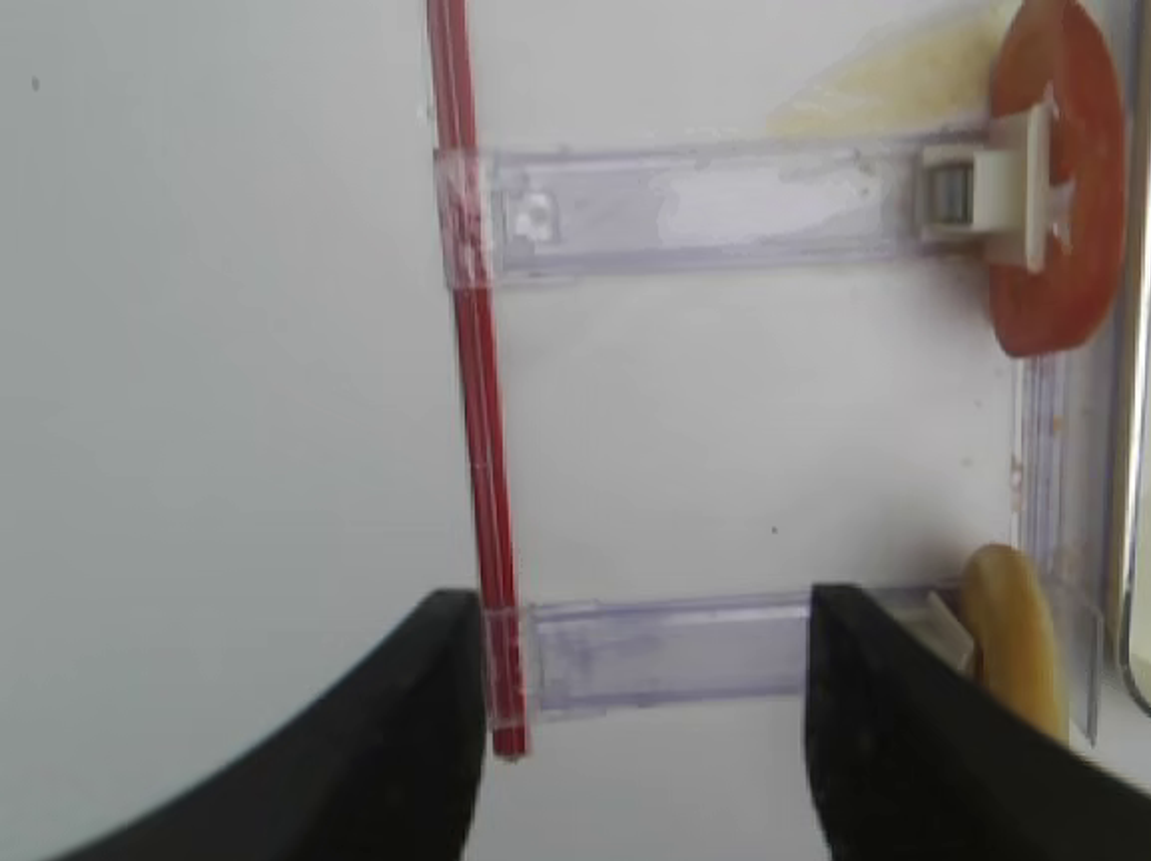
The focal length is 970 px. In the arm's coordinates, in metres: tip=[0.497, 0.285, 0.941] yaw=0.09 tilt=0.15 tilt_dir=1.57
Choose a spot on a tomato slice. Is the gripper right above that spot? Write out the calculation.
Tomato slice: at (1052, 58)
Where the gripper would land: (631, 394)
Offset right in the image ≈ 0.097 m
Offset up in the image ≈ 0.087 m
Image right, in the arm's axes = (cos(yaw), sin(yaw)) = (cos(0.09), sin(0.09)) = (0.996, 0.090)
Image up, in the arm's axes = (-sin(yaw), cos(yaw)) = (-0.090, 0.996)
Move = offset right * image right + offset up * image up = 0.097 * (0.996, 0.090) + 0.087 * (-0.090, 0.996) = (0.089, 0.095) m
Target = tip + move = (0.497, 0.285) + (0.089, 0.095) = (0.586, 0.380) m
Length of the move = sqrt(0.089^2 + 0.095^2) = 0.130 m
Lined up (within 0.02 m)? 0.130 >= 0.02, so no
